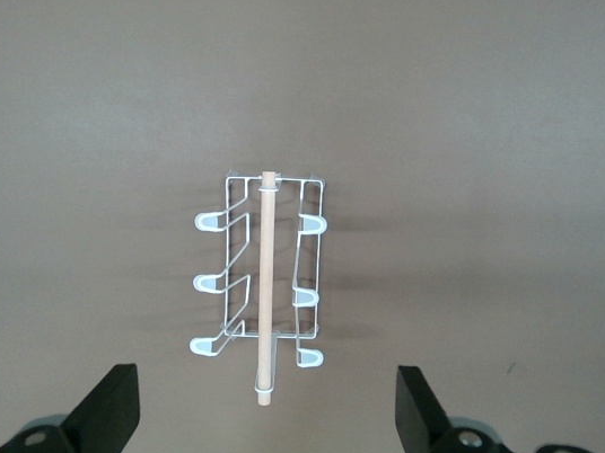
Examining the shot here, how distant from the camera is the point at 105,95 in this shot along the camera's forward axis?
586 millimetres

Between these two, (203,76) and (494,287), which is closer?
(203,76)

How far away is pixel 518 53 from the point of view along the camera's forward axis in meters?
0.588

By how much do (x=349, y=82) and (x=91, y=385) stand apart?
1.904ft

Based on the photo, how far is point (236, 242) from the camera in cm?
61.7

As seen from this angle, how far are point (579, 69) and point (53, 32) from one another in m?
0.708

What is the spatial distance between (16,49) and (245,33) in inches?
12.14

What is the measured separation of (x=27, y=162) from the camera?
597mm

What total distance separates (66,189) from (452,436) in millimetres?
626

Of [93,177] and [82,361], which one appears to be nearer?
[93,177]

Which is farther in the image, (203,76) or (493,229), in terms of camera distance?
(493,229)

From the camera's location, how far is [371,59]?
586mm

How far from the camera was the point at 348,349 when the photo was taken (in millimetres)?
647

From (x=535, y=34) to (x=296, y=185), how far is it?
1.240 feet

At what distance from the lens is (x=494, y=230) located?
624 mm

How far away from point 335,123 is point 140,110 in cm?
26.7

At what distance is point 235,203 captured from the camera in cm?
60.9

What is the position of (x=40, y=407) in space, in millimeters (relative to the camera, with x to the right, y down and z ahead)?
(-399, 276, 652)

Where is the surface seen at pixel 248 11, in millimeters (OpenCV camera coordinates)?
(-71, -284, 574)

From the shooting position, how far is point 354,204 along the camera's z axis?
61.4 cm

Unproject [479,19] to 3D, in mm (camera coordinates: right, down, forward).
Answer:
(234, -275, 581)
